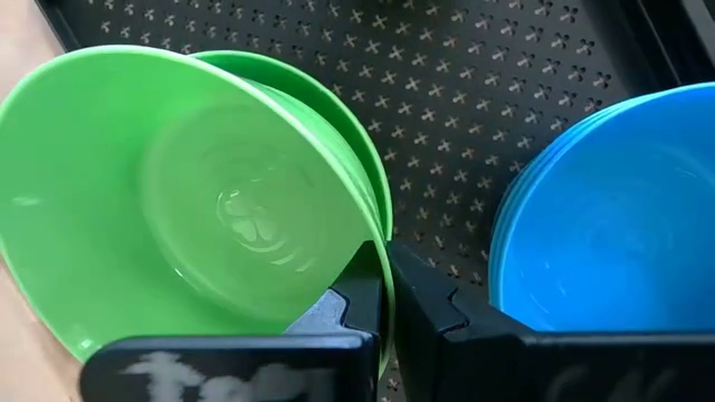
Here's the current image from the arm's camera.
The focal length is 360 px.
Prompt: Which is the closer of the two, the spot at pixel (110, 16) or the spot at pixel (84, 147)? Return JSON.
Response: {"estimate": "spot at pixel (84, 147)"}

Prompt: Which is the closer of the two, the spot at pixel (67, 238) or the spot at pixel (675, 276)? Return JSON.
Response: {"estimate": "spot at pixel (67, 238)"}

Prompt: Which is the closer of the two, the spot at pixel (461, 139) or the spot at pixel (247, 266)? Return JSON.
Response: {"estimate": "spot at pixel (247, 266)"}

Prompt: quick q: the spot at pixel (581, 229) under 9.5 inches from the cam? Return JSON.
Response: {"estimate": true}

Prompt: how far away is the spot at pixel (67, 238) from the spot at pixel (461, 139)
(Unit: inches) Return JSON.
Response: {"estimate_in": 6.2}

